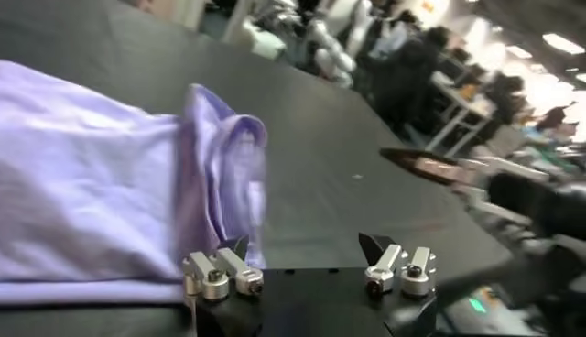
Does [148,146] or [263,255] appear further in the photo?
[263,255]

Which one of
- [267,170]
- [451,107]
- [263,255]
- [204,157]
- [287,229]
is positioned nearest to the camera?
[204,157]

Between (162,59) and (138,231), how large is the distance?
33.5cm

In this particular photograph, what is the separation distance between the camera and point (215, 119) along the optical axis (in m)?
0.253

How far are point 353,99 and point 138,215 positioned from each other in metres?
0.720

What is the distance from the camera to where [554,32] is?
403.1 cm

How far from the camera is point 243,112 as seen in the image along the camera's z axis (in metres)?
0.471

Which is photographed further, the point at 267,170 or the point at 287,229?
the point at 267,170

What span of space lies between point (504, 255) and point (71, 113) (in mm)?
741

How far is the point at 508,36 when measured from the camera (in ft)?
14.063

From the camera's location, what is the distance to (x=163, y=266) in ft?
0.691

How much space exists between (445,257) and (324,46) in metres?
1.548

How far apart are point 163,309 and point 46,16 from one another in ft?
1.332

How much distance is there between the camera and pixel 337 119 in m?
0.662

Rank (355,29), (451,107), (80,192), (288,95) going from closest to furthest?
(80,192) < (288,95) < (355,29) < (451,107)

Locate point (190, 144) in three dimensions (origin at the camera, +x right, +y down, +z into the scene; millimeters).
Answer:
(-83, -20, 243)

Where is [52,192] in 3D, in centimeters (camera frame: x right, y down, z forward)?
(-14.5, 1.4, 18.0)

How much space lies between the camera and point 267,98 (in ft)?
1.813

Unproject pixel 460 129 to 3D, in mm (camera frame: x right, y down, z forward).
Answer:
(2034, -484, 3640)

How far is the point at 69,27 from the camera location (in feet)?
1.282

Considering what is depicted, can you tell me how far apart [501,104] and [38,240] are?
413.1cm

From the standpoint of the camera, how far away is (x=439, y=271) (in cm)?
44.2

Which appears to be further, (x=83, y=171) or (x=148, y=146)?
(x=148, y=146)
